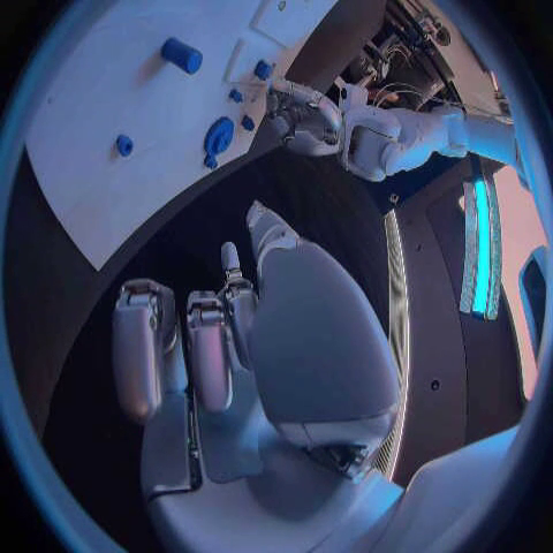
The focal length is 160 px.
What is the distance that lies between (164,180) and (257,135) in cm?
26.9

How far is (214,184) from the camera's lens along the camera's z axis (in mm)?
366

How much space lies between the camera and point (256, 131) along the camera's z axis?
1.045 feet

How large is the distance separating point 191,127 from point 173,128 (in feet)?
0.108

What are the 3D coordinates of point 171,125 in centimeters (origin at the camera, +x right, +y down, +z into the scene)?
(-11.5, -13.8, 12.2)

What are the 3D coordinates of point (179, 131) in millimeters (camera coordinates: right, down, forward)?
(-117, -145, 141)

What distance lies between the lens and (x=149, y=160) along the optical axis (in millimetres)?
129

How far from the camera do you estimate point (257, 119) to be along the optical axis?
27.2 cm

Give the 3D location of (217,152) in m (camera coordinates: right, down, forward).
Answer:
(-0.094, -0.168, 0.222)

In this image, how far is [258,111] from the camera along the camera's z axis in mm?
251

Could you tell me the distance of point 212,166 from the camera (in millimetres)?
240

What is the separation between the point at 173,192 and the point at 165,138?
9.9 centimetres

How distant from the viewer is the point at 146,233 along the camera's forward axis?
0.222 m

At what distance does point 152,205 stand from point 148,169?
62mm

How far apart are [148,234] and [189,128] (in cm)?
17.0

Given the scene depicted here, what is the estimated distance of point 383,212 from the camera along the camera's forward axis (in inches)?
87.31

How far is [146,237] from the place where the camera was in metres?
0.229
